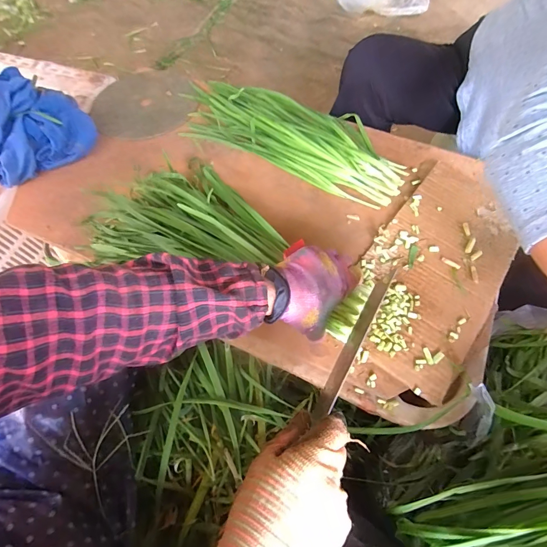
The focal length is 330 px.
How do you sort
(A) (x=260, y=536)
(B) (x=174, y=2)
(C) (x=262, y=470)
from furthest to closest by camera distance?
1. (B) (x=174, y=2)
2. (C) (x=262, y=470)
3. (A) (x=260, y=536)

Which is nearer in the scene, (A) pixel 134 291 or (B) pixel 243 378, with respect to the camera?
(A) pixel 134 291

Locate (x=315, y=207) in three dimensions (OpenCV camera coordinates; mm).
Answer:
(67, -103, 521)

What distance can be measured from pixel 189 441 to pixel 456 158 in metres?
0.607

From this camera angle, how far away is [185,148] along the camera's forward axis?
23.80 inches

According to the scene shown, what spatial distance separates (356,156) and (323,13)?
1552 millimetres

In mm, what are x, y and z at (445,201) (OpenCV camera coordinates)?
(272, -113, 517)

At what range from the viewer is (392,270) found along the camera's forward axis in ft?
1.520

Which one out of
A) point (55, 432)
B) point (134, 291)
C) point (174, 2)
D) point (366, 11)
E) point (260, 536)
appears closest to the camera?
point (260, 536)

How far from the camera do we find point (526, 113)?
279 mm

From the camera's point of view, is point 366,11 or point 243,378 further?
point 366,11

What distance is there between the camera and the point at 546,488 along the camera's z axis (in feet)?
0.914

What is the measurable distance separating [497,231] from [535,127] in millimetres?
262

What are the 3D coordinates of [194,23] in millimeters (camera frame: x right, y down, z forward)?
(-394, -1263, 1695)

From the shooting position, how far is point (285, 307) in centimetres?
32.1

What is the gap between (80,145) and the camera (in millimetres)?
614

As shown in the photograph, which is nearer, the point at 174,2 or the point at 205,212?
the point at 205,212

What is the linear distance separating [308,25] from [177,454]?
70.71 inches

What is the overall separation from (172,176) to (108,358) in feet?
1.042

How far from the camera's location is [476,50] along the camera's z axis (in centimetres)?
59.3

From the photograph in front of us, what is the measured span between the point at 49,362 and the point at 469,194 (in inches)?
23.05

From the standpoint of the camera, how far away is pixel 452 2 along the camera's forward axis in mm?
1643

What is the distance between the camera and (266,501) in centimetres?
23.1
